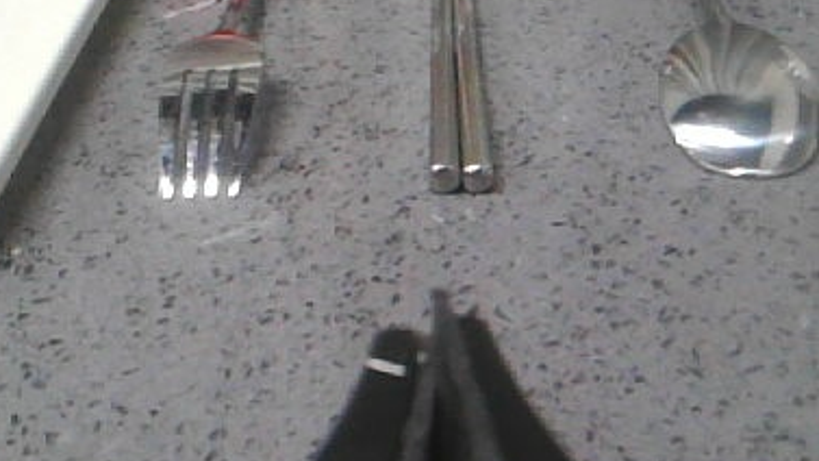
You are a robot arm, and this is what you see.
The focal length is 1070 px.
Which horizontal direction in the image must a gripper holding the spoon at x=739, y=96 go to deliver it to the fork at x=213, y=79, left or right?
Left.
Would a sideways shift to the camera's left take the gripper toward or away from the fork at x=213, y=79?
Toward.
Gripper yanks the spoon at x=739, y=96 sideways, camera view: which way does it go, left or right?
Left.
